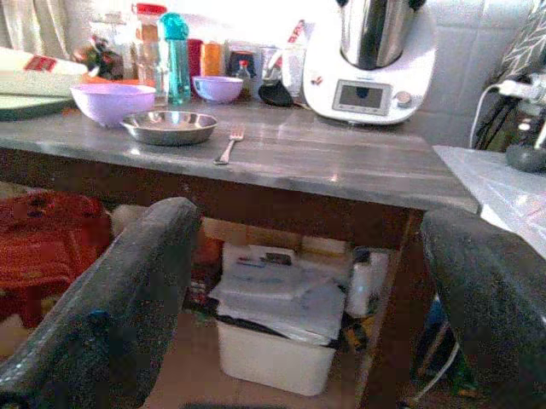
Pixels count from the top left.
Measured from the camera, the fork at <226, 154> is 19.8in away.
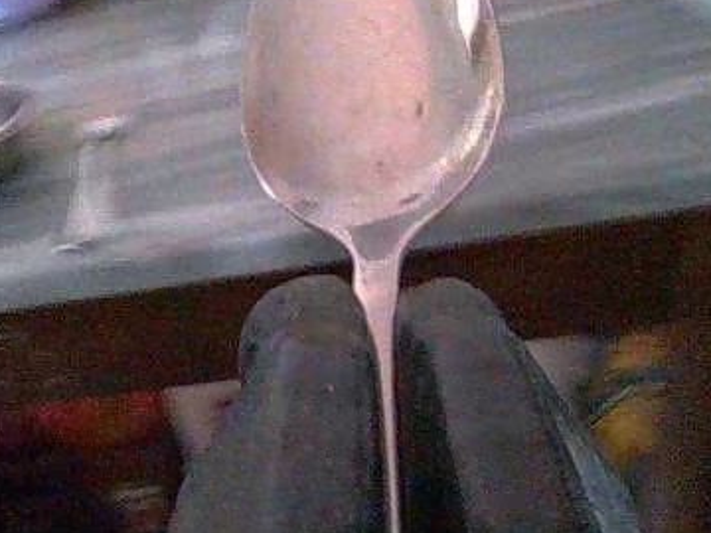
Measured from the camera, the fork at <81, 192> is 14.9in away.
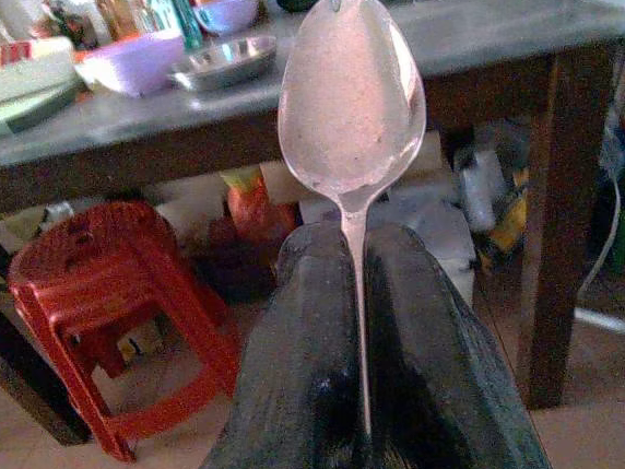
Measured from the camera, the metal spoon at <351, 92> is 4.7in away.
